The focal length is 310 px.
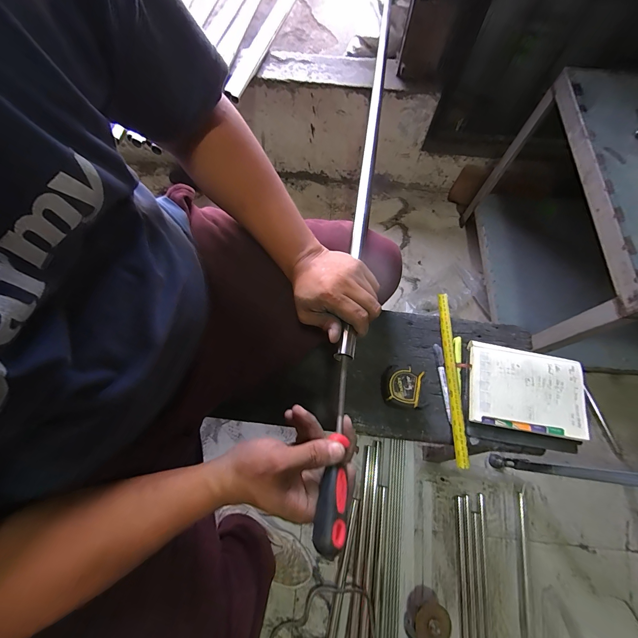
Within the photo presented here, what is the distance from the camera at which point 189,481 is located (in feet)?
1.023

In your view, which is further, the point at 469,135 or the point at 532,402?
the point at 469,135

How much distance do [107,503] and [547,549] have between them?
3.492 ft

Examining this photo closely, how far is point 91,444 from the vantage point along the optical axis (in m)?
0.289

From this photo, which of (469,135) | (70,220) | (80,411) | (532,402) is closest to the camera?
(70,220)

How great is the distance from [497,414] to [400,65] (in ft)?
3.226

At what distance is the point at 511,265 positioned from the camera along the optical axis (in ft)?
3.166

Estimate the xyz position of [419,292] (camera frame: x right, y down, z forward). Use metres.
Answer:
(0.353, -0.094, 1.087)

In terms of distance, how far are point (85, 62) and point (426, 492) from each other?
104.6cm

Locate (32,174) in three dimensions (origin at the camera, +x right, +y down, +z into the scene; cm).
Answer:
(-17.4, -8.8, 18.8)

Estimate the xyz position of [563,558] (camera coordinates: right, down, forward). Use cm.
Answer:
(64.5, 63.2, 81.7)

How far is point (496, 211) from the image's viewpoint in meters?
1.065

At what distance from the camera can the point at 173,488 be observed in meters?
0.307

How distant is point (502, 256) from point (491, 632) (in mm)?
1010

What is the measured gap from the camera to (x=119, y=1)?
8.42 inches

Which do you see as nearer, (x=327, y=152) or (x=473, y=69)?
(x=473, y=69)

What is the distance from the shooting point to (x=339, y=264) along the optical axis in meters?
0.402

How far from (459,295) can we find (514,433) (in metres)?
0.614

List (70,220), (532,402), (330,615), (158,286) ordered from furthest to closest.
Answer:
(330,615), (532,402), (158,286), (70,220)

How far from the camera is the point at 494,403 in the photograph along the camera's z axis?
0.560m

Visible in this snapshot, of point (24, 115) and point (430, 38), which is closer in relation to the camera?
point (24, 115)

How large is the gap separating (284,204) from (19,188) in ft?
0.878

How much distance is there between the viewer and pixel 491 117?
1.041 meters
